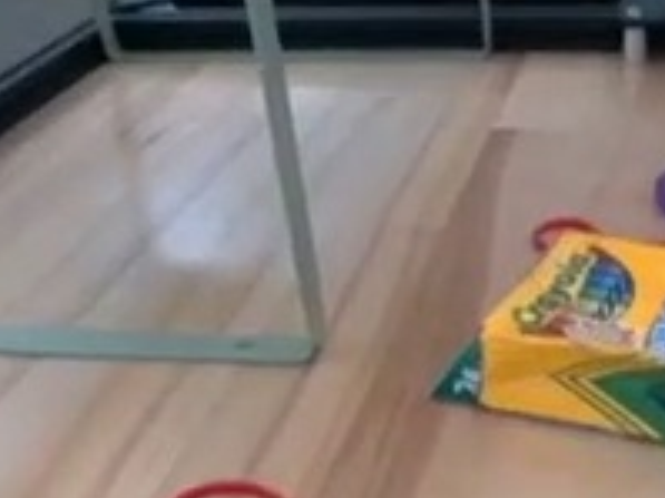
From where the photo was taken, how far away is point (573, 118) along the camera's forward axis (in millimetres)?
522

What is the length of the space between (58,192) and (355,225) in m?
0.15

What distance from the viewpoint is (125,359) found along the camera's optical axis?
0.38m

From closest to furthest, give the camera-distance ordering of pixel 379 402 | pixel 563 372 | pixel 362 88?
pixel 563 372, pixel 379 402, pixel 362 88

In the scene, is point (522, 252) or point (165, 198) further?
point (165, 198)

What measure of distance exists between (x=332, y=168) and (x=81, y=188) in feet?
0.37

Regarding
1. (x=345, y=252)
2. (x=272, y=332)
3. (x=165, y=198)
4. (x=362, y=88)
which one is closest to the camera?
(x=272, y=332)

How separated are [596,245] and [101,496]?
0.17 meters

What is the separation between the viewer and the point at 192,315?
1.303 feet

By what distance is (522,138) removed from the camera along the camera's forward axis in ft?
1.65

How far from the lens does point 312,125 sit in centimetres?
55.3

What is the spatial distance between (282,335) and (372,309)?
33mm

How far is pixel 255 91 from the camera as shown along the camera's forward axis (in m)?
0.61

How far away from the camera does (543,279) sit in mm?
333

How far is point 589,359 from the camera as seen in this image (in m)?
0.29

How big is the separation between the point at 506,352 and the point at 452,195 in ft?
0.53

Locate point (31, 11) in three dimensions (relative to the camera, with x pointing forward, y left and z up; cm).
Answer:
(335.7, 82.0, 65.3)

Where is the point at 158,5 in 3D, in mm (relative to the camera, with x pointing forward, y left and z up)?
(701, 99, 144)

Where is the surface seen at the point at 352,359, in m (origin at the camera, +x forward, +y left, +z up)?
(0.356, -0.007, -0.036)

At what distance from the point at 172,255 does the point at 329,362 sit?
112 millimetres

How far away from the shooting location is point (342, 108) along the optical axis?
0.57m

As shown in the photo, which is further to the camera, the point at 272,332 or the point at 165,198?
the point at 165,198
